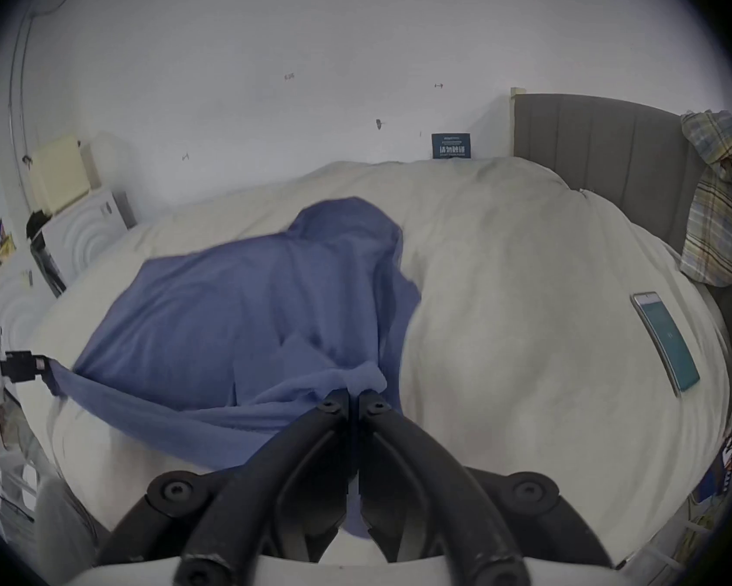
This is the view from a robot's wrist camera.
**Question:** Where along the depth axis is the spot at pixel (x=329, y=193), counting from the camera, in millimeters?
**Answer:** About 642 mm

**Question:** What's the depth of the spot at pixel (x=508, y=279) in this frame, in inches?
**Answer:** About 11.4 in

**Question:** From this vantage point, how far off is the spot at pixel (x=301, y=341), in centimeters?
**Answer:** About 25.2 cm

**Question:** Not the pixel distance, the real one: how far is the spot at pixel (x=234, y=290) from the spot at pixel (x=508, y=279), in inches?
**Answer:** About 15.3 in

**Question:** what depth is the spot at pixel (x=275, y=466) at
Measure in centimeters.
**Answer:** About 5.5 cm

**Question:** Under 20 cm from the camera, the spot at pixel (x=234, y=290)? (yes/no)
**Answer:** No

